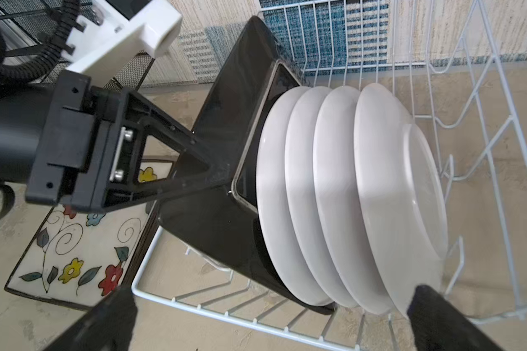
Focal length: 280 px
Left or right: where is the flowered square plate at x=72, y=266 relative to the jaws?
Left
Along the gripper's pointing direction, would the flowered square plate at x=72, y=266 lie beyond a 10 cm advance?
Yes
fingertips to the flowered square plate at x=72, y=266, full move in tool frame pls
29.6 cm left / 24.5 cm down / 23.0 cm forward
